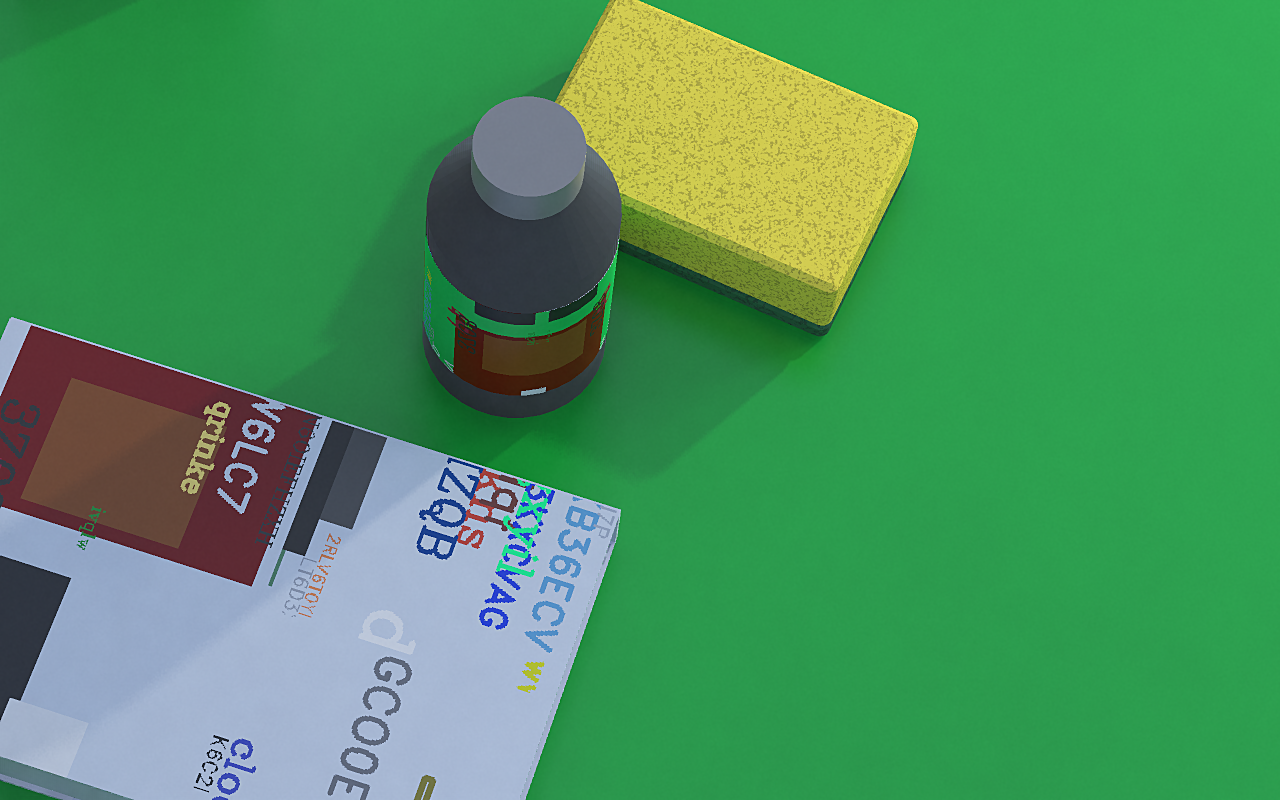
(1) What's the camera depth reading for the bottle near (x=520, y=261)?
Solution: ~42.0 in
(2) How far does the sponge near (x=736, y=162) lie from the point of view of this shot?
Solution: ~45.1 in
(3) how far is the bottle near (x=520, y=261) from the sponge near (x=736, y=162) in real life
Solution: ~4.1 in
(4) Camera-to-pixel (x=286, y=635) range?
Solution: ~42.8 in
